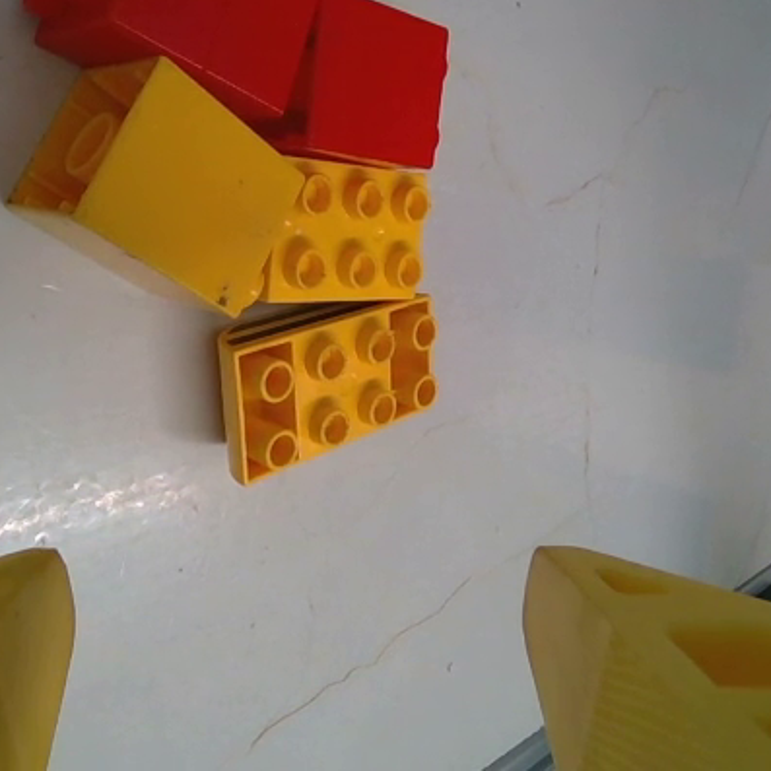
(1) Which of the yellow lego at (142, 160) or the yellow brick at (350, 245) could be slid left, as the camera sees it, without getting any closer to the other?
a. the yellow brick b. the yellow lego
Solution: b
(2) If the robot clears objects from right to left in the image, which does it pick first, the yellow brick at (350, 245) or the yellow lego at (142, 160)?
a. the yellow lego b. the yellow brick
Solution: b
